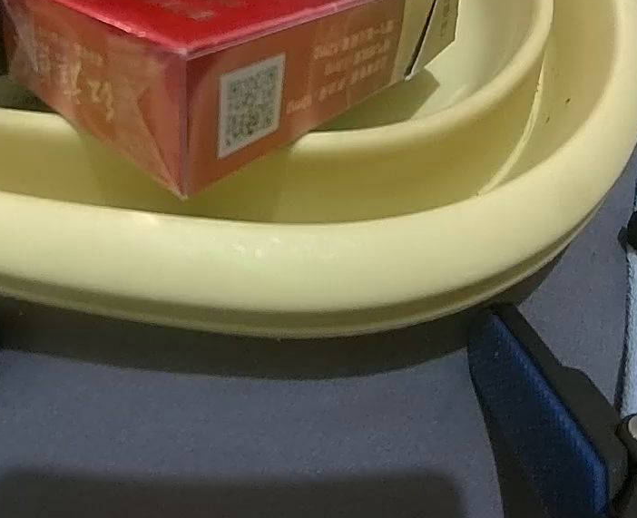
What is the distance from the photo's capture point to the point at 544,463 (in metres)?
0.089

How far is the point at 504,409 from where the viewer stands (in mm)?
106

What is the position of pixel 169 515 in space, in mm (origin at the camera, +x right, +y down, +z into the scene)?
(-27, 52, 100)

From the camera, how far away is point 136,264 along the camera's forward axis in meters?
0.069

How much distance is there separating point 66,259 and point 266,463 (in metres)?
0.061

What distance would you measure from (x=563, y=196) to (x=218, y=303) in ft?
0.199

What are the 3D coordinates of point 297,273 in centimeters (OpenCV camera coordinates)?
(-0.3, 0.2, 7.2)

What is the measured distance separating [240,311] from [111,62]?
0.037 m

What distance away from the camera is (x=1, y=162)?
8.4cm

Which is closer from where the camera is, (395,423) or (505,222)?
(505,222)

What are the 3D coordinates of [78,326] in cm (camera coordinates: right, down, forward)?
(-5.0, 1.6, 11.1)

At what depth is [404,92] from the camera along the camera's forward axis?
13.3cm

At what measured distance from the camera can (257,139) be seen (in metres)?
0.076

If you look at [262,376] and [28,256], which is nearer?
[28,256]

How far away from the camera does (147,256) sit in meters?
0.070

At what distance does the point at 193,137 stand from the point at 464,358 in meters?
0.084

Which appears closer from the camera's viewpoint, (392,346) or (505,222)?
(505,222)

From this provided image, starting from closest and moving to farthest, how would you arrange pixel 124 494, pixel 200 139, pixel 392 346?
pixel 200 139 → pixel 124 494 → pixel 392 346

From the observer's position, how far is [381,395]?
117mm

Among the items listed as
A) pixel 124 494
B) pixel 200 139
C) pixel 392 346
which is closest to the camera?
pixel 200 139

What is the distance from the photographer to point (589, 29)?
124 millimetres

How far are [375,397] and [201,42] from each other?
83mm

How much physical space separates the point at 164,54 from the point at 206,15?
0.011 m
